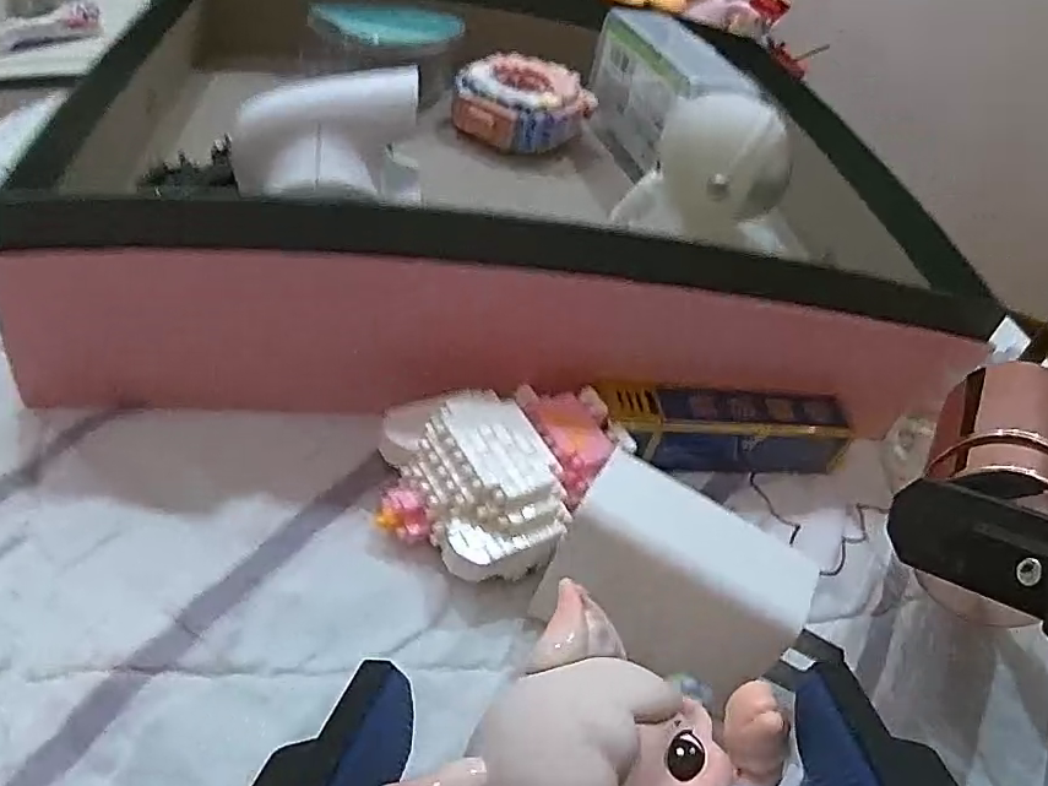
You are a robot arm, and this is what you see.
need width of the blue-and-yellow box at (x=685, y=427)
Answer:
That'd be about 2.2 cm.
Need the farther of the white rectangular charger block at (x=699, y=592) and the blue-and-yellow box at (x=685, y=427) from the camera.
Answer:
The blue-and-yellow box is farther.
